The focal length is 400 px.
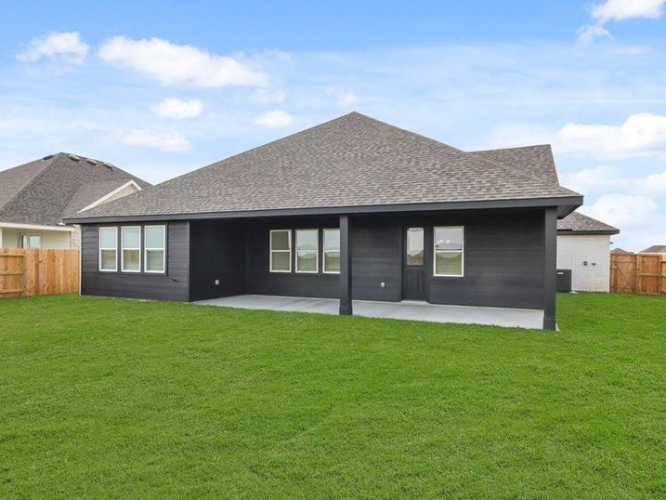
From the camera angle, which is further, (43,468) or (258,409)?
(258,409)

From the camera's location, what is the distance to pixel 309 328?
8.22m

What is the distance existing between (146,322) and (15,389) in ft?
12.9

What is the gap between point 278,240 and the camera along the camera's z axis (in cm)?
1374

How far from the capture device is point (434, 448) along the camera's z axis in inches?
136

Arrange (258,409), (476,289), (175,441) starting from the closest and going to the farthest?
(175,441), (258,409), (476,289)

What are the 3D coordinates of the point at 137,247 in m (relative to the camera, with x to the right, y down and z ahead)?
(-6.39, -0.07, 13.14)

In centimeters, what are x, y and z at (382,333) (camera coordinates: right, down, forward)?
(96, 163, 778)

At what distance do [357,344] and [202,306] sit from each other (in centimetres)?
596

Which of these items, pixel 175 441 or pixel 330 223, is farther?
pixel 330 223

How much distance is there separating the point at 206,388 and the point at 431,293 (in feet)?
27.1

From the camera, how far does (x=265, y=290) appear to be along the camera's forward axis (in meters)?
13.9

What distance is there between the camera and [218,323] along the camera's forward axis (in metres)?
8.67

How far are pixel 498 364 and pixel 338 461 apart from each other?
3.43 m

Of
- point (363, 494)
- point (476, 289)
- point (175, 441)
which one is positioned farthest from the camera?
point (476, 289)

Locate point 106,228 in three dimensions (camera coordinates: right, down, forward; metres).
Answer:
(-7.75, -0.74, 13.73)

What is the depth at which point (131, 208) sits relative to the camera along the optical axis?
13.2 metres

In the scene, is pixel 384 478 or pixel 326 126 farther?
pixel 326 126

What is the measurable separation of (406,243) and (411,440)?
351 inches

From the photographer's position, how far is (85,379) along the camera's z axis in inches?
205

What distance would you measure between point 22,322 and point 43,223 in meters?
13.4

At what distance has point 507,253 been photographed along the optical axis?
11.1 metres

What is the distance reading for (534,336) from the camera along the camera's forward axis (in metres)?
7.48
